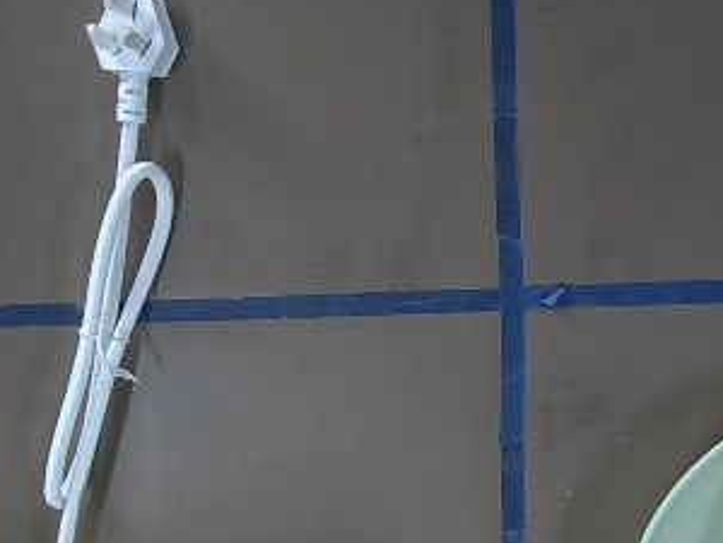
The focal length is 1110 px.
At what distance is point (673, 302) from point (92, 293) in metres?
0.245

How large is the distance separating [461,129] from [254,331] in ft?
0.408

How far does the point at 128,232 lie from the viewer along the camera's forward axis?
48.7cm

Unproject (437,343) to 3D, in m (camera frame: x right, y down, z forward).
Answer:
(0.033, 0.031, 0.483)

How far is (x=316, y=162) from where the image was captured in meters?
0.482

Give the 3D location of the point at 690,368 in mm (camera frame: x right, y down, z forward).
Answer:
(140, 41, 476)

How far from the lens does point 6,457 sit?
0.499m

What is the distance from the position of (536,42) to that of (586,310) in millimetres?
114

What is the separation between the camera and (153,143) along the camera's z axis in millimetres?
486

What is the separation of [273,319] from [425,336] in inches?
2.63

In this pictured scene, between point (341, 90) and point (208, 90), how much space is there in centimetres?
5.7

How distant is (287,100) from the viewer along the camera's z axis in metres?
0.481

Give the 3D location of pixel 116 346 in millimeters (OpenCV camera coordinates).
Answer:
(-106, 32, 480)

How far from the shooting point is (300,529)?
1.613 ft

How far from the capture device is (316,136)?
481mm

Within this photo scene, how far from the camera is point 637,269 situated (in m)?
0.476

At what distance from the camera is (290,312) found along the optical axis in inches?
19.14

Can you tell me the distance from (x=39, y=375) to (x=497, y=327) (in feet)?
0.672
